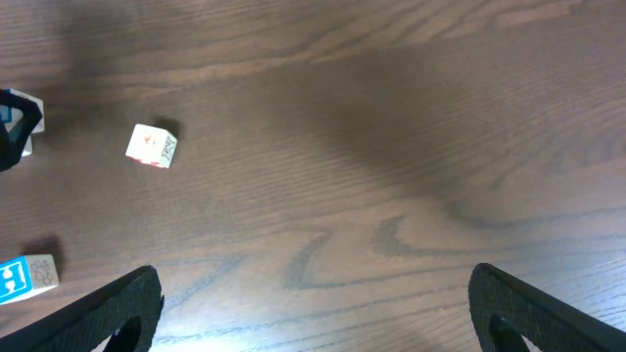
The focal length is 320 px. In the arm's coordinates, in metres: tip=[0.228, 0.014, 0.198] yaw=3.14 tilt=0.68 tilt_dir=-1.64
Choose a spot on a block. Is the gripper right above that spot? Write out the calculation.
Block: at (151, 150)
Spot straight below the gripper: (299, 266)
Offset right in the picture ≈ -0.134 m
Offset up in the picture ≈ 0.101 m
Picture right, in the arm's axes = (cos(yaw), sin(yaw)) = (cos(3.14), sin(3.14)) = (-1.000, 0.002)
Picture up, in the arm's axes = (-sin(yaw), cos(yaw)) = (-0.002, -1.000)
Move = offset right × picture right + offset up × picture up = -0.134 × (-1.000, 0.002) + 0.101 × (-0.002, -1.000) = (0.134, -0.101) m
Goal = tip + move = (0.228, 0.014) + (0.134, -0.101) = (0.362, -0.087) m
Length of the move = √(0.134² + (-0.101)²) = 0.168 m
Lined up (within 0.02 m)? 0.168 ≥ 0.02, so no
